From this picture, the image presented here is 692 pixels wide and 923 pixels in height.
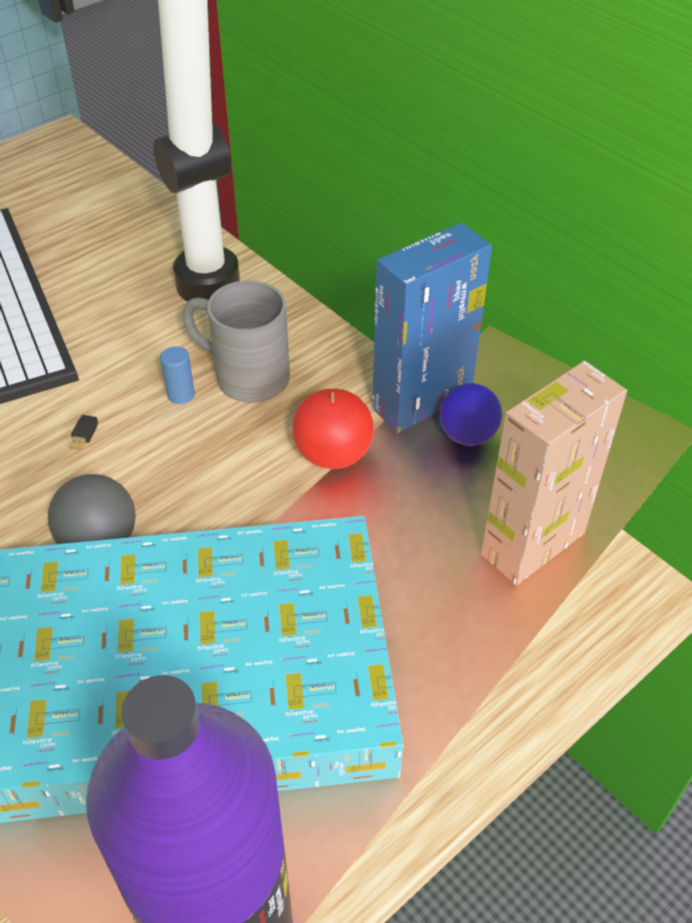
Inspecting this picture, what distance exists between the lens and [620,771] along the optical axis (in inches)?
62.86

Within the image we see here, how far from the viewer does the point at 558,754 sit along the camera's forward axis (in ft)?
2.444

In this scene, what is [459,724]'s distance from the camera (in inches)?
29.14

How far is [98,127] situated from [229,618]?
262.6 centimetres

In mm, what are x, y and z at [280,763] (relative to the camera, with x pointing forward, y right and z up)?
(672, -44, -202)

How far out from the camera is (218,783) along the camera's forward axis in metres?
0.432

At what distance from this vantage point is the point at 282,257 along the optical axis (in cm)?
159.9

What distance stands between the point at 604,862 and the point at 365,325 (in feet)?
3.022

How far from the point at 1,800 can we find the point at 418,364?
0.479 meters

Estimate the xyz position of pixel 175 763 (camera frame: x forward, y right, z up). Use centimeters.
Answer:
(41.4, -7.1, -12.5)

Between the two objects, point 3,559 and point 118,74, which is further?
point 118,74

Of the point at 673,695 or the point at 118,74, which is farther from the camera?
the point at 118,74

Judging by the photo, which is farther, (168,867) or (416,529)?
(416,529)

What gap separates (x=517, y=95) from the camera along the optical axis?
1.050 metres

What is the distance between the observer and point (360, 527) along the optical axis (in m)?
0.796

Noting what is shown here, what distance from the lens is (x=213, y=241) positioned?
1012mm

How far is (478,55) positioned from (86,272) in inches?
18.91

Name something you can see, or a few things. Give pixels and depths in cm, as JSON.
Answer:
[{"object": "mug", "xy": [245, 351], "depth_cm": 91.2}, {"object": "box", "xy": [427, 323], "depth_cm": 85.1}]
